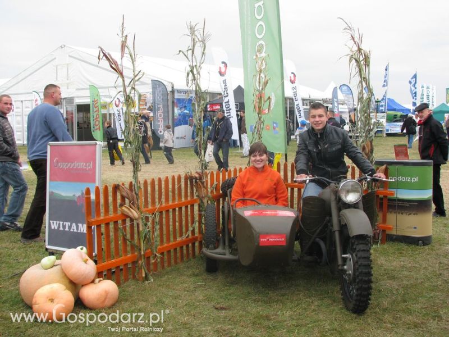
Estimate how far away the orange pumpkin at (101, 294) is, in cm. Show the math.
Edges: (78, 294), (119, 294)
Actual size ~ 34.0 cm
Apparent size = 119 - 78 = 41 px
Focal length ~ 430 px
Depth = focal length * actual size / apparent size = 430 * 34.0 / 41 = 356.6 cm
